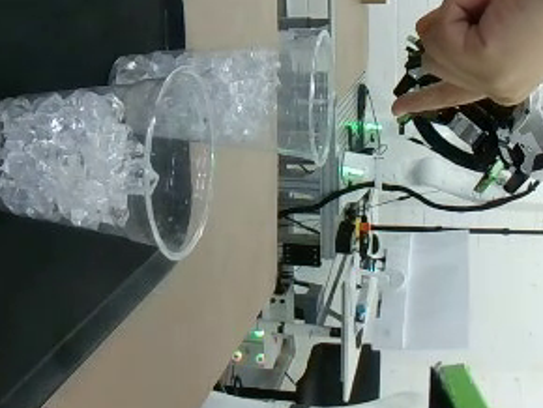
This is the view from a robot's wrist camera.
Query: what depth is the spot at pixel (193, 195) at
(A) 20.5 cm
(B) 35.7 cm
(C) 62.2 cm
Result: B
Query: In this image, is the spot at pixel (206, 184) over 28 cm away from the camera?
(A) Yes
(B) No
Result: A
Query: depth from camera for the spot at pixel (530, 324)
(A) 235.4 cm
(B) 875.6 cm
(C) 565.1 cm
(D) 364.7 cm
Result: D
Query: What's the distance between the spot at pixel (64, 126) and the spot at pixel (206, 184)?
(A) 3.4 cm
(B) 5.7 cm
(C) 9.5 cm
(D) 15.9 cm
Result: C
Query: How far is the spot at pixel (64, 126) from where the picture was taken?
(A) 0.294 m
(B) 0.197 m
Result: A
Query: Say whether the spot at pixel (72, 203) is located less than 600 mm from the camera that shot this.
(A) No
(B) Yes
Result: B
